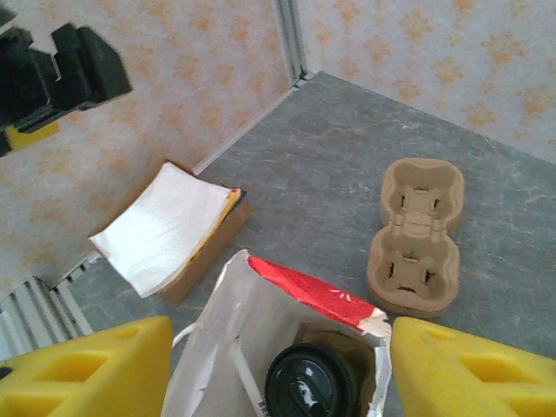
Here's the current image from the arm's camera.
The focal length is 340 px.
Is the fingertip distance to the takeout coffee located at 311,384 shorter than 43 cm?
yes
how far is the brown pulp cup carrier located at 417,234 off the gripper centerline, left or right?
17.5 cm right
What is the remaining forward travel for the fingers to reach the brown pulp cup carrier located at 417,234?
around 30.8 cm
